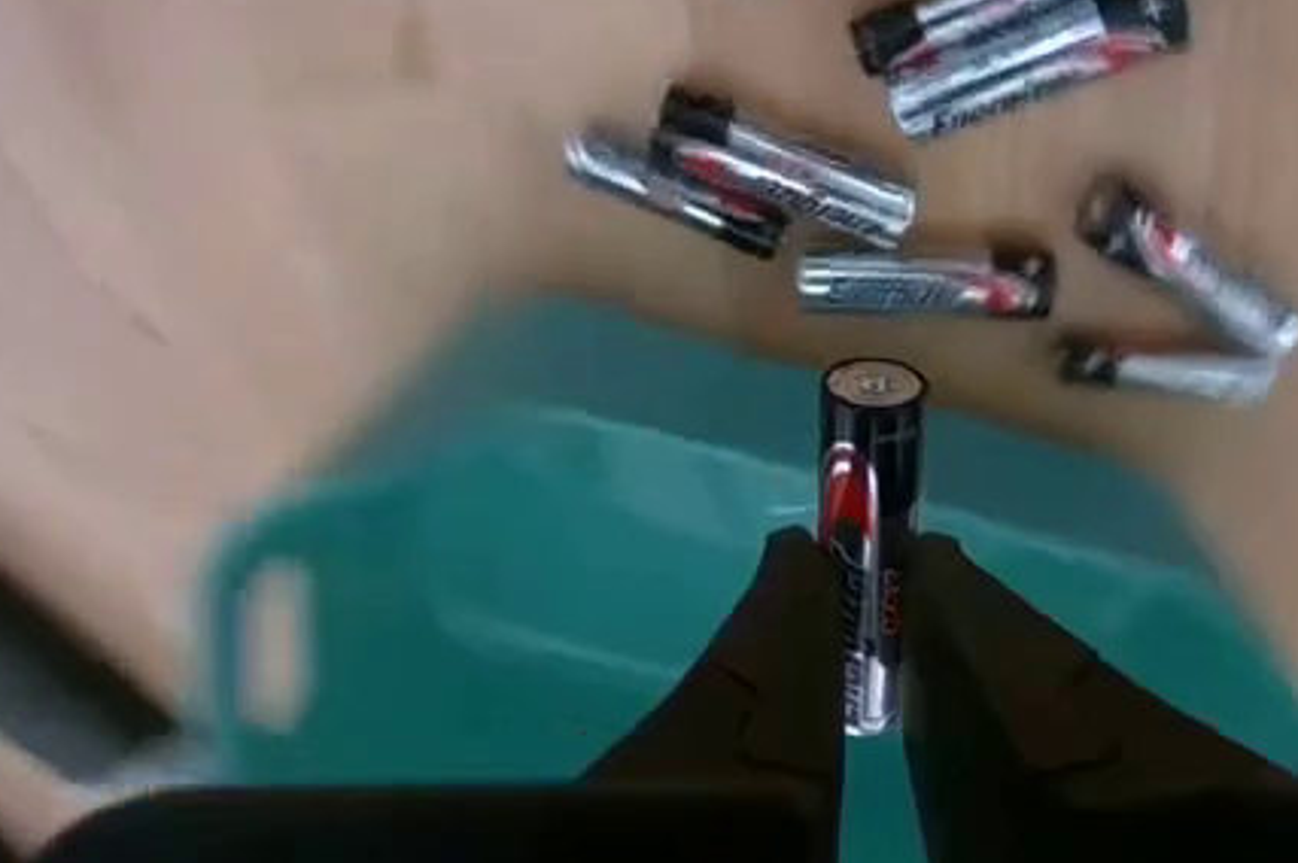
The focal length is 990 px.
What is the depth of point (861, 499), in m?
0.097
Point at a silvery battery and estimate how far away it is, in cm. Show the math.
Location: (1001, 284)
Edge pixels: (797, 282), (1053, 282)
Size in the image = 1053 - 797 = 256 px
True size ~ 4.9 cm
Depth = focal length * true size / size in the image = 990 * 4.9 / 256 = 18.9 cm
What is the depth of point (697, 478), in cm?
23.1
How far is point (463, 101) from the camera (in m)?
0.182
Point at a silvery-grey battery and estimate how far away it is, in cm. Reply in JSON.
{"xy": [1129, 229], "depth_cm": 18.3}
